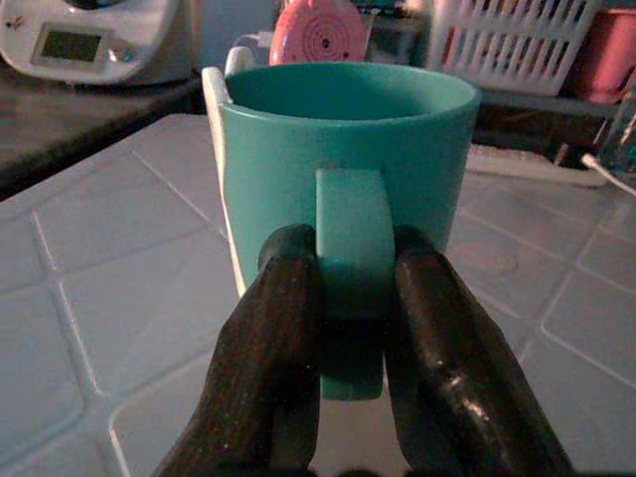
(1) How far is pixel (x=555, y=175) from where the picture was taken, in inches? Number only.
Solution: 18.9
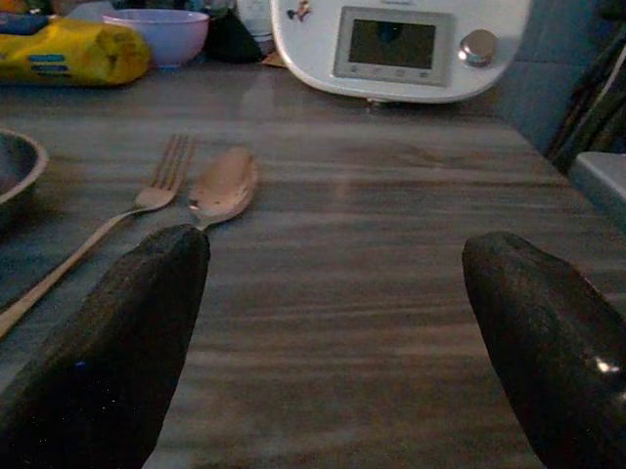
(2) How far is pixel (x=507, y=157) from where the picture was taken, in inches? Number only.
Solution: 13.1
